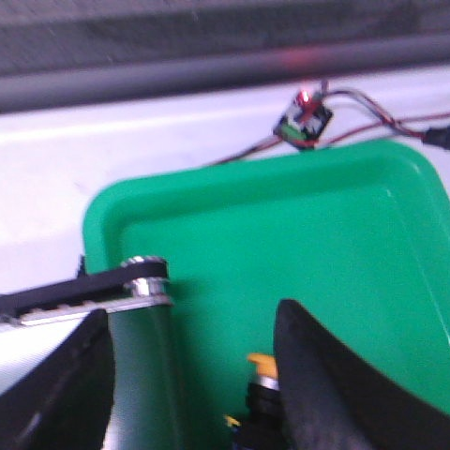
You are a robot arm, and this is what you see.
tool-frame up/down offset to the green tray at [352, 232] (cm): down 6
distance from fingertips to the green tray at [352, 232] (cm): 26
